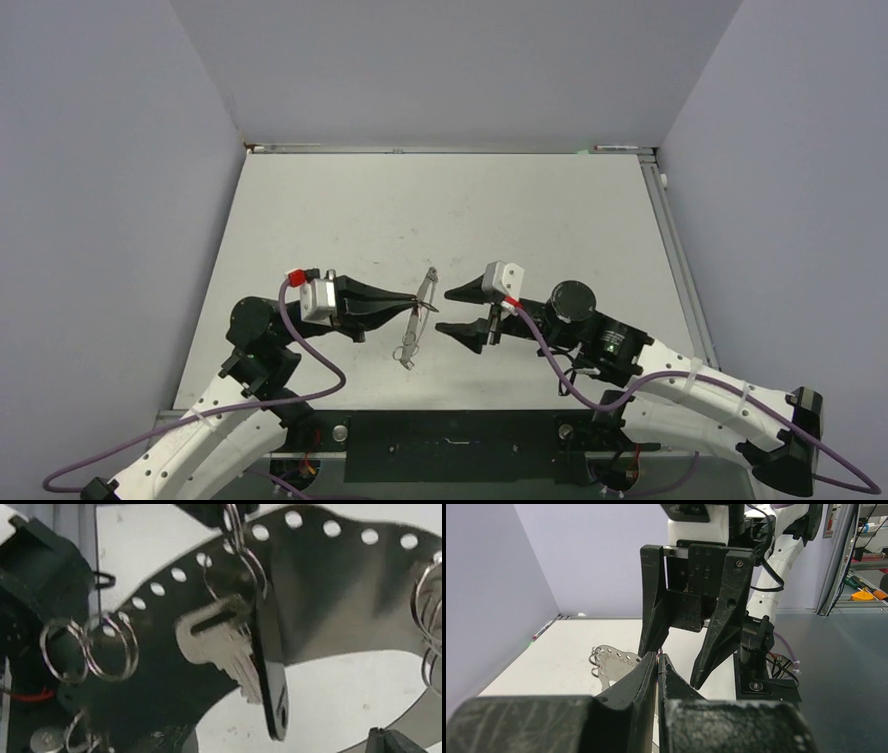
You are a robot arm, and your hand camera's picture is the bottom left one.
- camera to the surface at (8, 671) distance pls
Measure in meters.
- 0.502 m.
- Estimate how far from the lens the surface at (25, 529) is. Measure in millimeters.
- 429 mm.
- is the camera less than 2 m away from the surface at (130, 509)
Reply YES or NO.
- YES.
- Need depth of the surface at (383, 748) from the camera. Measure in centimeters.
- 12.3 cm.
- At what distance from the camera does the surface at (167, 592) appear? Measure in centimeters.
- 14.9 cm.
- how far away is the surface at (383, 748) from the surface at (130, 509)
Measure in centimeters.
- 63.8 cm.
